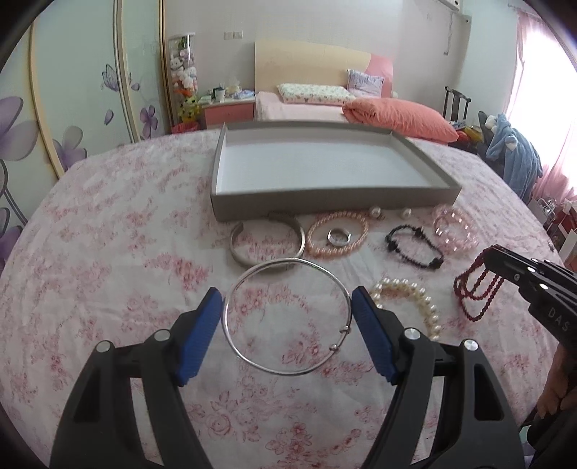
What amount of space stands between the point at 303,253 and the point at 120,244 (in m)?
0.19

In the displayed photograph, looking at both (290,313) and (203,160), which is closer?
(290,313)

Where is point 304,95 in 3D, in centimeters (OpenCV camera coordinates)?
(13.5, -114.7, 155.6)

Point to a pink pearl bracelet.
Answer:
(339, 235)

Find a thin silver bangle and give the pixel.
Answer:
[287,318]

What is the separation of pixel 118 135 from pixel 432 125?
1979mm

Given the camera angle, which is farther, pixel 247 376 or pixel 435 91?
pixel 435 91

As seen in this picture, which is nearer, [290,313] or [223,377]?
[223,377]

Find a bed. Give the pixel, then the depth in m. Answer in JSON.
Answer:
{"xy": [310, 109], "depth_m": 1.474}

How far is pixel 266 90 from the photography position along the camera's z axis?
1809 millimetres

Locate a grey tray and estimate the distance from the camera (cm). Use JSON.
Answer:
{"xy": [325, 207], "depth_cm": 22.4}

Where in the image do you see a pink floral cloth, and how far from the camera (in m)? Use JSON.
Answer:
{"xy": [108, 253], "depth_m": 0.177}

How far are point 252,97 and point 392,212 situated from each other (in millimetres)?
1923

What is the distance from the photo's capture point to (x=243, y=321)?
0.15 m

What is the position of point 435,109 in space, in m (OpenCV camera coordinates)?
(2.029, -1.723, 2.171)

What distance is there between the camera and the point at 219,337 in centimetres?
13.8

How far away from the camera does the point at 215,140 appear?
0.35 m

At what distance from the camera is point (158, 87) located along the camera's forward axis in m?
1.42

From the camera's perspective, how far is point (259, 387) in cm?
11.6

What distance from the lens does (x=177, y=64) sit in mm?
1320

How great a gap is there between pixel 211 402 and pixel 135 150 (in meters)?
0.45

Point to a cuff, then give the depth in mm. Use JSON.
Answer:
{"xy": [249, 253], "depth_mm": 191}

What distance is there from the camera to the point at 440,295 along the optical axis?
16.5 cm
